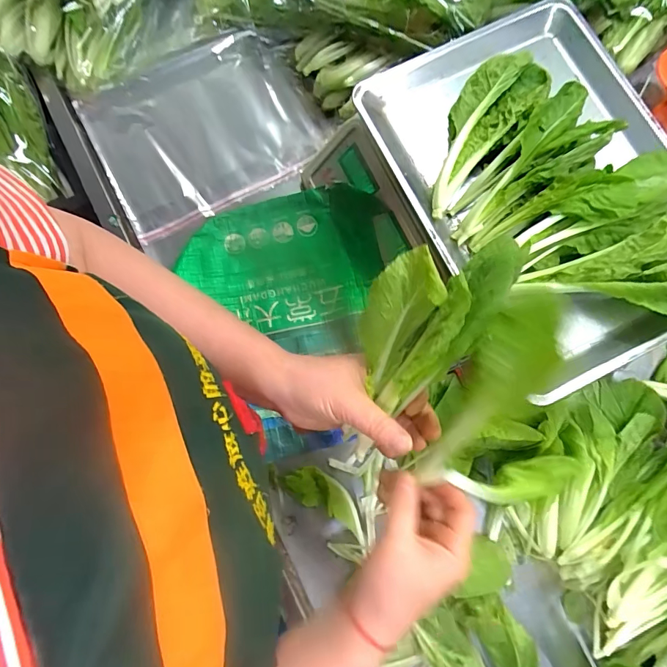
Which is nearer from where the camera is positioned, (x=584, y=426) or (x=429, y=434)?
(x=429, y=434)

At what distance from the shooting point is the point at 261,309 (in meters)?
0.486

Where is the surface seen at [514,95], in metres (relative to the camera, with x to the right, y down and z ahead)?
(0.165, -0.217, 0.387)

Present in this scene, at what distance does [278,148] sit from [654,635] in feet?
2.062

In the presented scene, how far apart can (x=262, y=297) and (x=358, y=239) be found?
12.7 cm

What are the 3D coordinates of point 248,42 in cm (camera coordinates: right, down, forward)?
(-10.8, -37.2, 54.2)

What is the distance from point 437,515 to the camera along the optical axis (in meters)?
0.330

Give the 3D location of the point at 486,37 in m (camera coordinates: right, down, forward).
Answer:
(0.150, -0.290, 0.415)

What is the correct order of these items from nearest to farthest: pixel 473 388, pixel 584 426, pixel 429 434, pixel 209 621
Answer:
1. pixel 209 621
2. pixel 473 388
3. pixel 429 434
4. pixel 584 426

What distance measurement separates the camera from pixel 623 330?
0.374 metres

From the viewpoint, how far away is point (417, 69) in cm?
41.4

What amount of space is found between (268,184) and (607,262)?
366 millimetres

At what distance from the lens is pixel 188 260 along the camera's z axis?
479 mm

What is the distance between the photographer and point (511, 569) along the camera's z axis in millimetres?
440

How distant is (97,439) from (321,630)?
21.6cm

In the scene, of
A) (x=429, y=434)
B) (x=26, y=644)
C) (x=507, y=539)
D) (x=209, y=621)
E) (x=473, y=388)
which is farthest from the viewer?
(x=507, y=539)

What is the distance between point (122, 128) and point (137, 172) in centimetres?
5.1

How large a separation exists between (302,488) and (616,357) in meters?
0.316

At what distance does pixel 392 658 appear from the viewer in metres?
0.423

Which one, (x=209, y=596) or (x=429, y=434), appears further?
(x=429, y=434)

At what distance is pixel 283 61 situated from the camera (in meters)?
0.528

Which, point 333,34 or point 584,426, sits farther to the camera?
point 333,34

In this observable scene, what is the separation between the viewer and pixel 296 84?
53.6 centimetres
